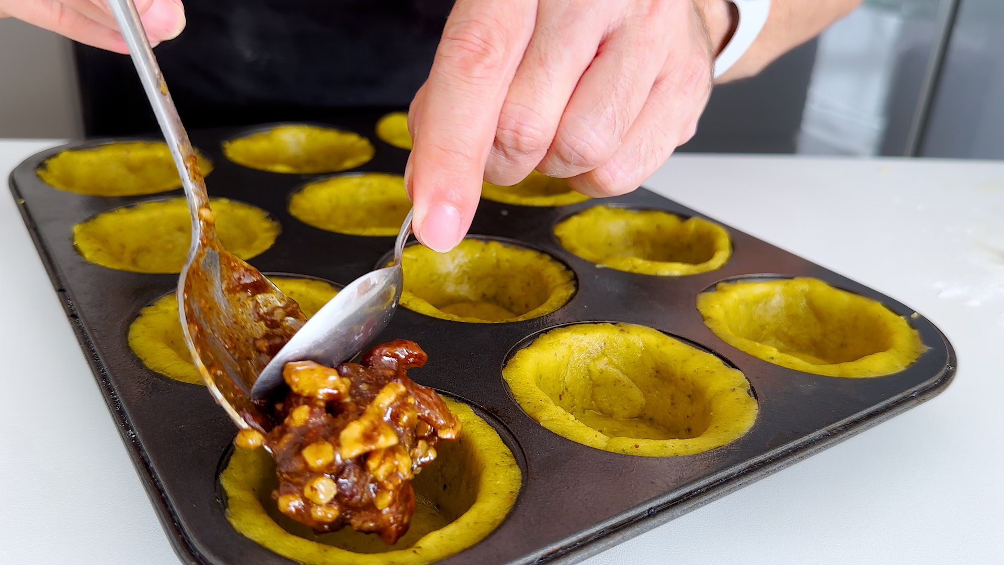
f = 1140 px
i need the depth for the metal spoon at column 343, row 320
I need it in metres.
roughly 0.255 metres

